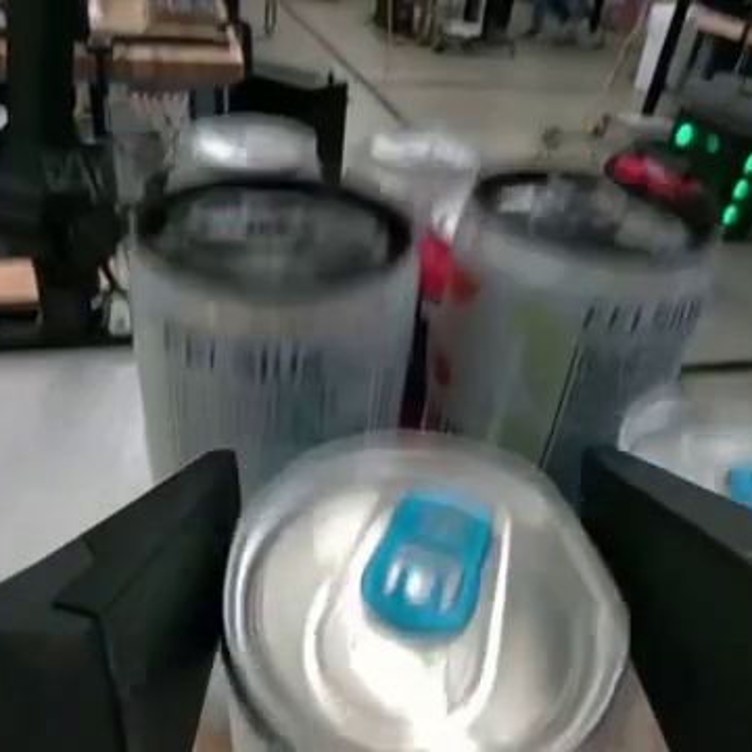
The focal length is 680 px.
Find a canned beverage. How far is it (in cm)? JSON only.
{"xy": [577, 289], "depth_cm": 12.9}
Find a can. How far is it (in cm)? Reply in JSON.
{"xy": [270, 354], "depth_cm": 12.0}
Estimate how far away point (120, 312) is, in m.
0.66
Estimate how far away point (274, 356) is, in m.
0.12
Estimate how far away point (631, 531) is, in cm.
8.8
